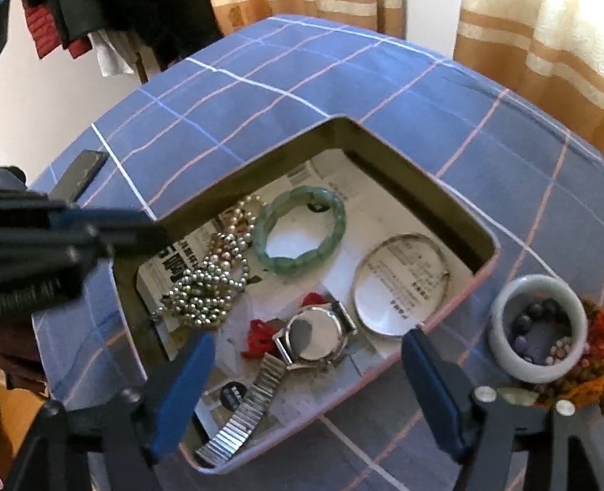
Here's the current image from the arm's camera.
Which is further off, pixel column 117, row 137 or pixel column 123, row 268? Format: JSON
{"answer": "pixel column 117, row 137"}

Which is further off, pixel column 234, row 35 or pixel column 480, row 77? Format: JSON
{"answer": "pixel column 234, row 35"}

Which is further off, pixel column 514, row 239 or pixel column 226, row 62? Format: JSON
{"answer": "pixel column 226, row 62"}

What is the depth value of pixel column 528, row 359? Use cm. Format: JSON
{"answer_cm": 14.2}

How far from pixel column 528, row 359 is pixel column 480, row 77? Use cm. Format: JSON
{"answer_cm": 31.9}

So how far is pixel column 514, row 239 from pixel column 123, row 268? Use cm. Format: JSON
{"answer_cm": 28.4}

